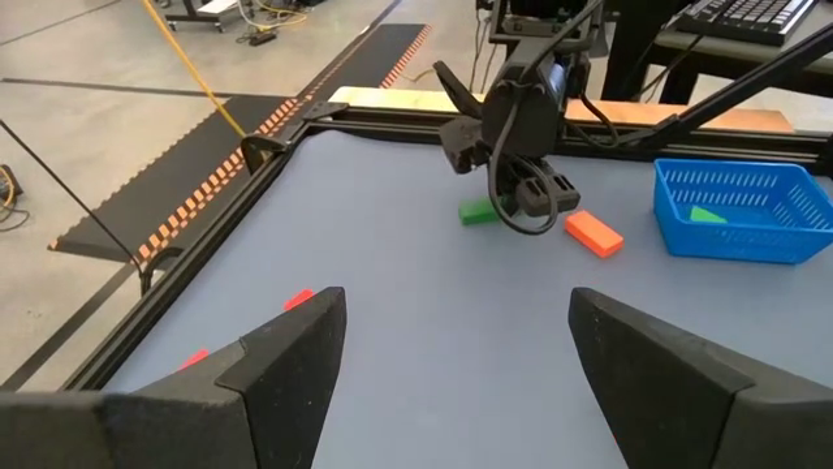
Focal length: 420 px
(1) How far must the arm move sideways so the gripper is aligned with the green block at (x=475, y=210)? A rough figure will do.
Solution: right: 5 cm
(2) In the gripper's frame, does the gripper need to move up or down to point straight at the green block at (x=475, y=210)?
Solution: down
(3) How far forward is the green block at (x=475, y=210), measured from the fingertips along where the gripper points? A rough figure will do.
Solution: ~39 cm
